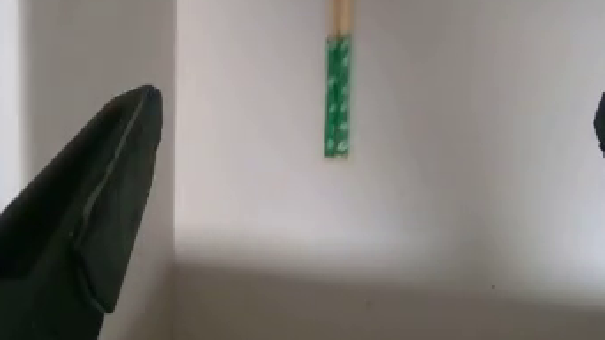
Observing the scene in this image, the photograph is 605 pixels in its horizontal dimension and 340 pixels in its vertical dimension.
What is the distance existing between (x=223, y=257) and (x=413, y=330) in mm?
124

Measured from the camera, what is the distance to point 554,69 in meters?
0.297

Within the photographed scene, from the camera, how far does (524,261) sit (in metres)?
0.325

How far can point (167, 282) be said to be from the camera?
370 millimetres

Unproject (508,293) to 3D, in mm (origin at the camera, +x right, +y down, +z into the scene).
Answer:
(119, 71, 332)

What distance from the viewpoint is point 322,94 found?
0.328 metres

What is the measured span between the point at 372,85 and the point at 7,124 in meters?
0.182

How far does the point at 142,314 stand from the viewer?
342 mm

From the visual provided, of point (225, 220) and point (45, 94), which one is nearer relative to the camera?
point (45, 94)

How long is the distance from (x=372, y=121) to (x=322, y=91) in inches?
1.30

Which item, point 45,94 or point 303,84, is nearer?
point 45,94

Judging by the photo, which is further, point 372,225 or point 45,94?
point 372,225

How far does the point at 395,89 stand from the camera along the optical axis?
1.046 feet

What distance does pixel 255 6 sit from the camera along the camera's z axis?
1.059 ft

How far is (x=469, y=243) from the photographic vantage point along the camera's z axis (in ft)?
1.085

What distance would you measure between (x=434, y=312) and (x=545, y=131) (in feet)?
0.410

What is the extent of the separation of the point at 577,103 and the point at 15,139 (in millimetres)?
265

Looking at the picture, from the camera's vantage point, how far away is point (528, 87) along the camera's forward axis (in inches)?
11.89

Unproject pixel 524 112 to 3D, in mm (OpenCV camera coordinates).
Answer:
(121, -31, 305)

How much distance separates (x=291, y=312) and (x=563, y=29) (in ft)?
0.757

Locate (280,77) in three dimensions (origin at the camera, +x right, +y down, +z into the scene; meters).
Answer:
(-0.012, -0.054, 0.331)
